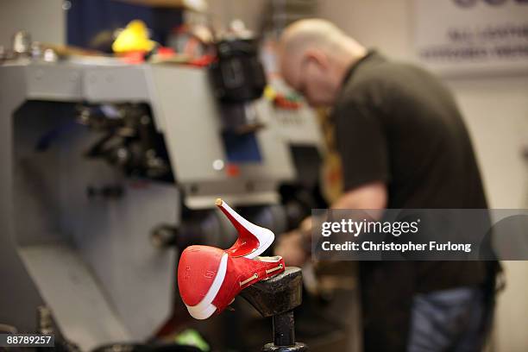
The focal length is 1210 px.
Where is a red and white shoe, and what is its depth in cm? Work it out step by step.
Position in the image: (218, 278)
Edge pixels: (179, 287), (283, 261)
Size in the image = sqrt((283 - 179)^2 + (287 - 261)^2) = 107 px
Real size ≈ 15.0 cm
Depth = focal length * real size / size in the image = 1210 * 15.0 / 107 = 169.6 cm
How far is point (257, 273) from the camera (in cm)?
171.5
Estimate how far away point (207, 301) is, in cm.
168.0
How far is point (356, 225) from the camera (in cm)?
181.5
